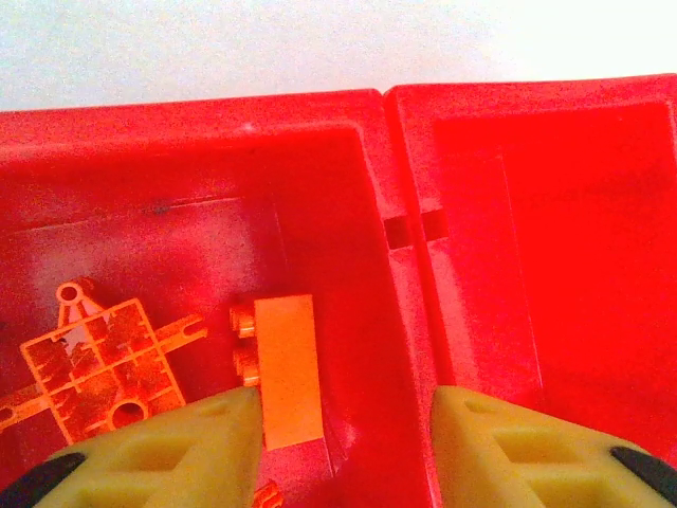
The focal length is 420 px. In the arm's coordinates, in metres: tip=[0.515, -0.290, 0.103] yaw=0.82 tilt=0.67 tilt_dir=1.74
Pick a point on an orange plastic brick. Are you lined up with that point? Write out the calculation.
Orange plastic brick: pixel (273, 327)
Going straight down, the gripper lands at: (287, 371)
Gap right in the image ≈ -0.005 m
Gap up in the image ≈ 0.014 m
Image right, in the arm's axes = (cos(yaw), sin(yaw)) = (cos(0.82), sin(0.82)) = (0.682, 0.731)
Image up, in the arm's axes = (-sin(yaw), cos(yaw)) = (-0.731, 0.682)
Move = gap right × image right + gap up × image up = -0.005 × (0.682, 0.731) + 0.014 × (-0.731, 0.682) = (-0.014, 0.006) m
Target = tip + move = (0.515, -0.290) + (-0.014, 0.006) = (0.501, -0.284) m
Distance to move = √((-0.014)² + 0.006²) = 0.015 m
Lined up (within 0.02 m)? 0.015 < 0.02, so yes
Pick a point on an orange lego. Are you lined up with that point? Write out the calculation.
Orange lego: pixel (102, 373)
Going straight down, the gripper lands at: (287, 371)
Gap right in the image ≈ -0.054 m
Gap up in the image ≈ 0.003 m
Image right, in the arm's axes = (cos(yaw), sin(yaw)) = (cos(0.82), sin(0.82)) = (0.682, 0.731)
Image up, in the arm's axes = (-sin(yaw), cos(yaw)) = (-0.731, 0.682)
Move = gap right × image right + gap up × image up = -0.054 × (0.682, 0.731) + 0.003 × (-0.731, 0.682) = (-0.039, -0.037) m
Target = tip + move = (0.515, -0.290) + (-0.039, -0.037) = (0.476, -0.327) m
Distance to move = √((-0.039)² + (-0.037)²) = 0.054 m
Lined up (within 0.02 m)? 0.054 ≥ 0.02, so no
